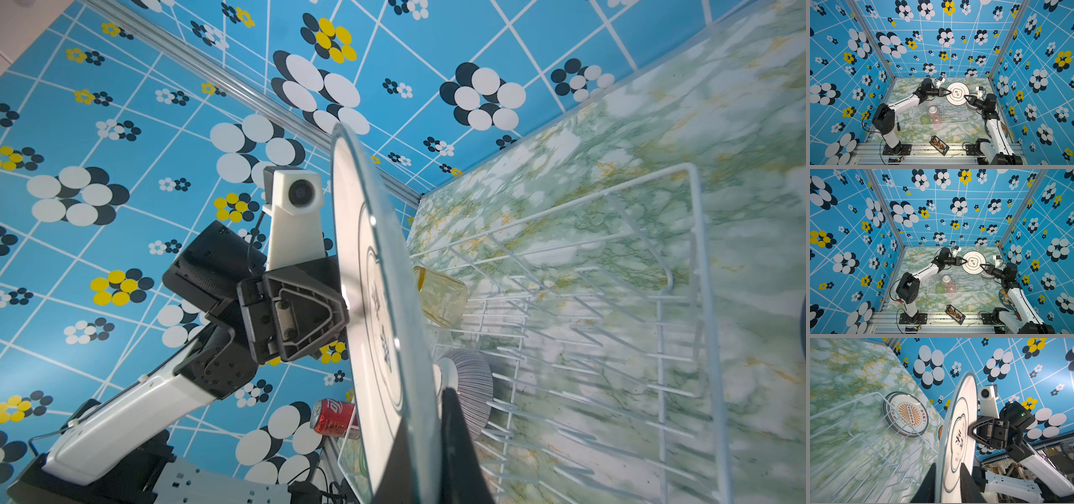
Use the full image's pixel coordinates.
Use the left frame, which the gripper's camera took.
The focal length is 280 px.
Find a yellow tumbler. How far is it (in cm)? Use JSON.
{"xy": [440, 297], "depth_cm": 46.6}
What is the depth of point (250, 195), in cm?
78.2
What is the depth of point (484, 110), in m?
0.602
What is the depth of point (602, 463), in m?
0.259
